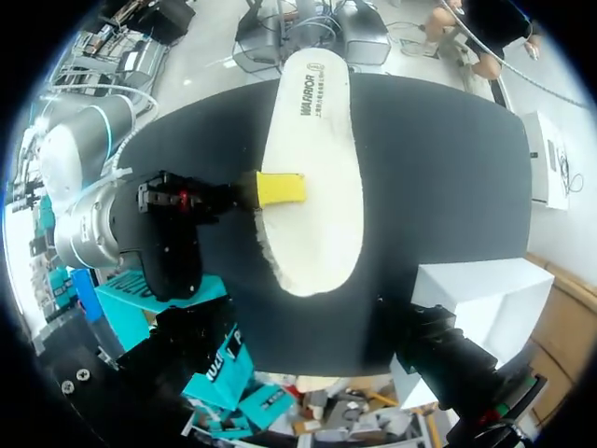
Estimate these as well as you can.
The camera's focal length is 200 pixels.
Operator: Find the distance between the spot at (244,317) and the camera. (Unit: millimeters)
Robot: 395 millimeters
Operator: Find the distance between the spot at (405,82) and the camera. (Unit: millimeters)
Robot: 254 millimeters
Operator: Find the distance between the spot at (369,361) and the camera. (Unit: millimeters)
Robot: 382 millimeters
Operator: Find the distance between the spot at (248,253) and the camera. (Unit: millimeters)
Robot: 359 millimeters
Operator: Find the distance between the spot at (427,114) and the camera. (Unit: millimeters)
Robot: 262 millimeters
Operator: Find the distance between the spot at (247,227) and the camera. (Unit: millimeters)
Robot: 348 millimeters
